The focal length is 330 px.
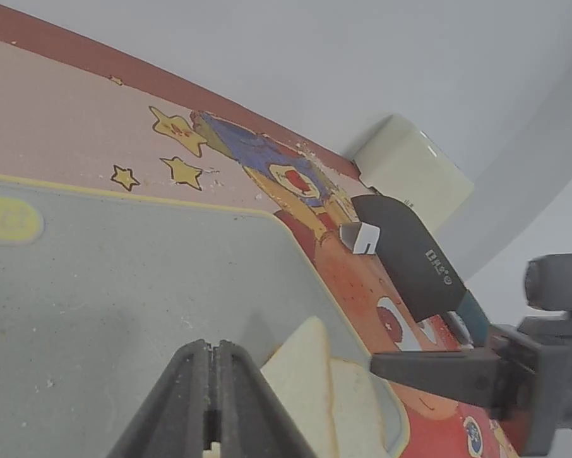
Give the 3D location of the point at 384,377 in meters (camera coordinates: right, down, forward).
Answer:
(0.060, 0.087, 0.190)

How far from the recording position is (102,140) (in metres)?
0.196

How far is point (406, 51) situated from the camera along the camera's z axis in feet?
1.963

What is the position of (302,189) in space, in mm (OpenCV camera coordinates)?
(20, -48, 404)

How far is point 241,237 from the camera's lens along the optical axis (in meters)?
0.233

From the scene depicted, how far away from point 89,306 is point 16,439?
0.059 m

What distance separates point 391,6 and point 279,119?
283mm

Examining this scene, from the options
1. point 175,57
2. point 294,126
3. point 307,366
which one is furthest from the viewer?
point 294,126

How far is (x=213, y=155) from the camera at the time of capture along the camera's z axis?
30.2 cm

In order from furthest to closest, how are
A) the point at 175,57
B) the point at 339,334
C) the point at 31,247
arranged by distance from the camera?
the point at 175,57 → the point at 339,334 → the point at 31,247

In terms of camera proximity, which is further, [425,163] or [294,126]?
[425,163]

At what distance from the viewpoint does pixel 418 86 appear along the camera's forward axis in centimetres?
70.2

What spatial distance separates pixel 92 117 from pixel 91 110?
0.011 metres

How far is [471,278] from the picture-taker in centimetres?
133.9

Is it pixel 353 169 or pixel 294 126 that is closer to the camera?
pixel 294 126

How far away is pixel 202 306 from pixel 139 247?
0.045m

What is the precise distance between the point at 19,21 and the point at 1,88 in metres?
0.145

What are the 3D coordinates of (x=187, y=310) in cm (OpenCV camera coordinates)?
(-4.7, 4.1, 15.6)

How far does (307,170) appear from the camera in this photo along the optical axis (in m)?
0.481

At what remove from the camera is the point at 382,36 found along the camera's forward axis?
1.766ft

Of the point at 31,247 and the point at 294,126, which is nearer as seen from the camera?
the point at 31,247

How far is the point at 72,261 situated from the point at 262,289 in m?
0.118

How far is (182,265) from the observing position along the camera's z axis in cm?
17.4
